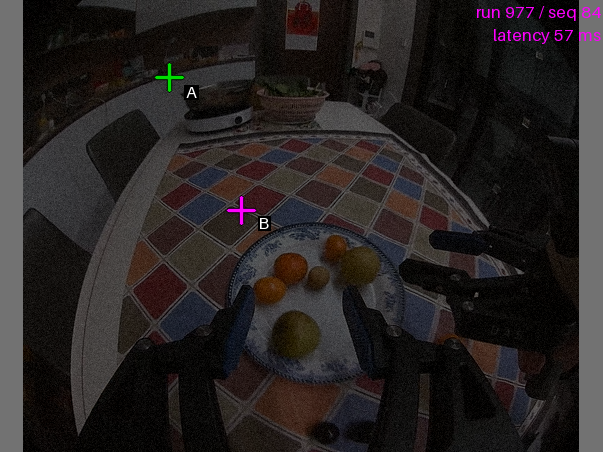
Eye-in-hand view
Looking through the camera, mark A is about 111.8 centimeters away.
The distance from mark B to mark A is 173.8 centimeters.
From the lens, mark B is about 35.1 centimeters away.
